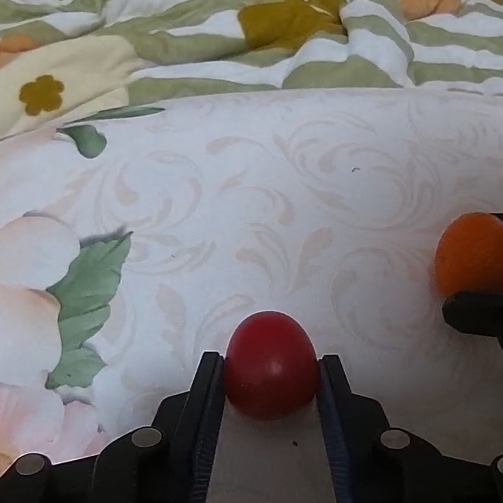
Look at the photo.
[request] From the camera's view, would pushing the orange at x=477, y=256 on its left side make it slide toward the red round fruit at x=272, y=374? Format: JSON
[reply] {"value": "no"}
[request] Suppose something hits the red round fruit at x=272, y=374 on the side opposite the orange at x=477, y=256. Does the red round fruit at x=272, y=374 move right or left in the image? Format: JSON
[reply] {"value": "right"}
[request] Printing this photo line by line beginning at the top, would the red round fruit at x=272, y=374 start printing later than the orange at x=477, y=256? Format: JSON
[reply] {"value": "yes"}
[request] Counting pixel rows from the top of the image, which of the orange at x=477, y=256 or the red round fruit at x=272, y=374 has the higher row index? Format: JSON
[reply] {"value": "the red round fruit"}
